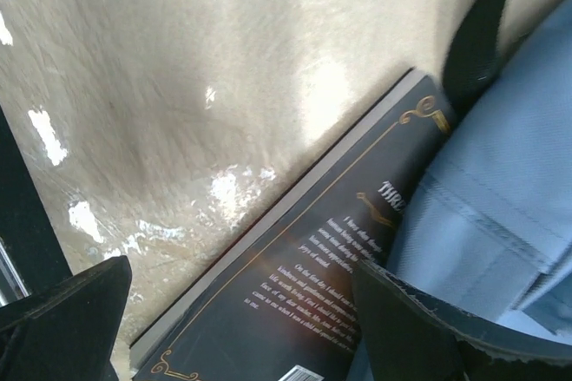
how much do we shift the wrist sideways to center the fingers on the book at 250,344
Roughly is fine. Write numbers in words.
two millimetres to the right
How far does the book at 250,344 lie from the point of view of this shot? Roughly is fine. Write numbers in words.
two hundred twenty millimetres
